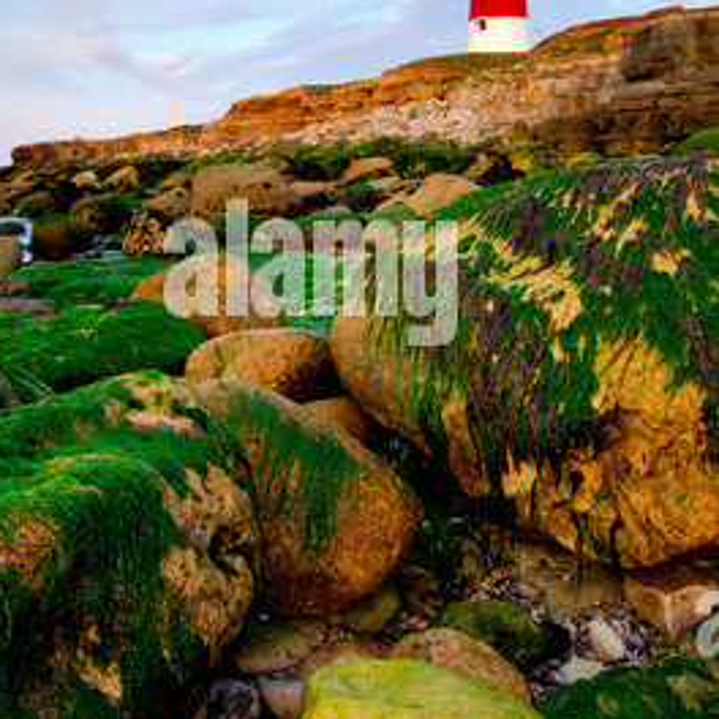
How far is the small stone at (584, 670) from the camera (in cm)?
291.6
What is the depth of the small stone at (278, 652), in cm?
306.1
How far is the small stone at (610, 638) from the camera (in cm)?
303.0
